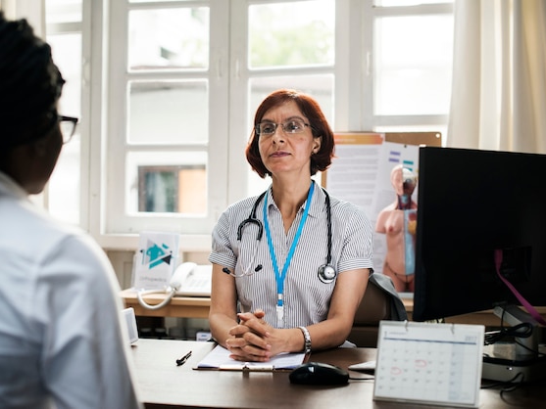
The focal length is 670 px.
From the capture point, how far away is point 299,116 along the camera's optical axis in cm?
232

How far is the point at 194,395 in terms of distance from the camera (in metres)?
1.35

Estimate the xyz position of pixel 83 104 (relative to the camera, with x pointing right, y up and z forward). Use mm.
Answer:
(-1030, 547, 3643)

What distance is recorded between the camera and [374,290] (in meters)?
2.19

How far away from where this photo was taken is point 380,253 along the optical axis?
10.3 ft

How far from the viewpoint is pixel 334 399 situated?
134 centimetres

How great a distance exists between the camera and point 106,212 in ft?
12.2

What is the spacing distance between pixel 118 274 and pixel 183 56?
1241 mm

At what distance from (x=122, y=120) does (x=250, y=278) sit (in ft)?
6.05

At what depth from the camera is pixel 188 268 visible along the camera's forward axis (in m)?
3.17

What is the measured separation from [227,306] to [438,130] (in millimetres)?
1697

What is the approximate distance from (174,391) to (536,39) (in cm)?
237

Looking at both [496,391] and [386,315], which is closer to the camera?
[496,391]

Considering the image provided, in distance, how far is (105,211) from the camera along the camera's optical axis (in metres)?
3.70

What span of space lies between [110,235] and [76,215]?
29cm

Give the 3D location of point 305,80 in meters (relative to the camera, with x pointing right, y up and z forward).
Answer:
(0.17, 0.65, 3.51)

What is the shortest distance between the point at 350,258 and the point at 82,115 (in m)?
2.10

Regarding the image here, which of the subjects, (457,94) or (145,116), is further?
(145,116)

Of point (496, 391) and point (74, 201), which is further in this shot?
point (74, 201)

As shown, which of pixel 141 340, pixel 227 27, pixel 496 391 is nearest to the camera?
pixel 496 391

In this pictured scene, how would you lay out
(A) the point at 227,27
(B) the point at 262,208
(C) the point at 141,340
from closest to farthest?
(C) the point at 141,340
(B) the point at 262,208
(A) the point at 227,27

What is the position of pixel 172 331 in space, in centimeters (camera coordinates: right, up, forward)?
(-52, -66, 346)

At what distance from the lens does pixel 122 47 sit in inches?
145
